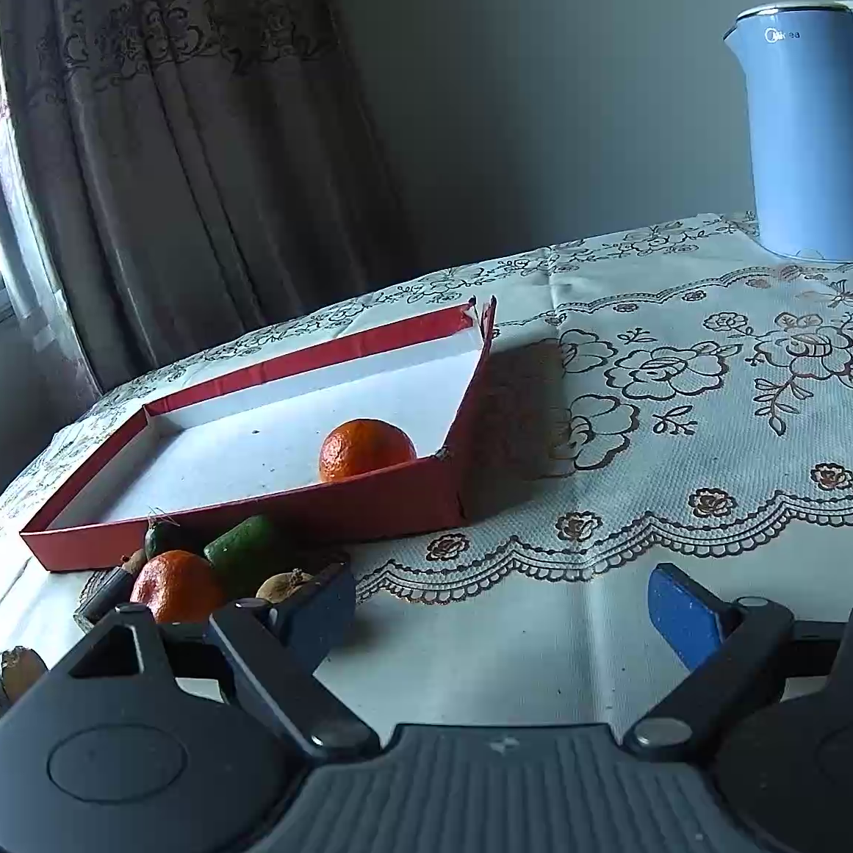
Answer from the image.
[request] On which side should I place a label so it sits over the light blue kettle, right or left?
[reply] Right
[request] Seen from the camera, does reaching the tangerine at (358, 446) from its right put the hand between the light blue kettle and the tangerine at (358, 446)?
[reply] Yes
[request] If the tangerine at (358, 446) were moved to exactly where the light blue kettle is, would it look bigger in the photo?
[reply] No
